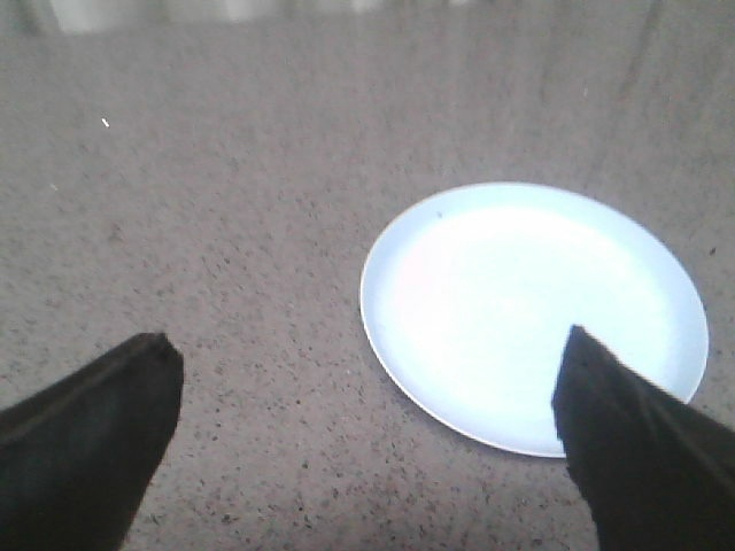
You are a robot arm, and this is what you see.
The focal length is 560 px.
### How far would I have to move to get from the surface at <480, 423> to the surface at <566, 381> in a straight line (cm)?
Approx. 19.3 cm.

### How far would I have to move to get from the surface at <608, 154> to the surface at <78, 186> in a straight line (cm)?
Approx. 38.8 cm.

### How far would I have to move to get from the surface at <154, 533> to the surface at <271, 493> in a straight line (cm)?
Approx. 5.3 cm.

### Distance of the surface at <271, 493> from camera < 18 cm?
Nope.

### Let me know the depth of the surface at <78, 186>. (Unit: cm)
Approx. 40.9 cm.

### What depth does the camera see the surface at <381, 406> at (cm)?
Approx. 29.1 cm.

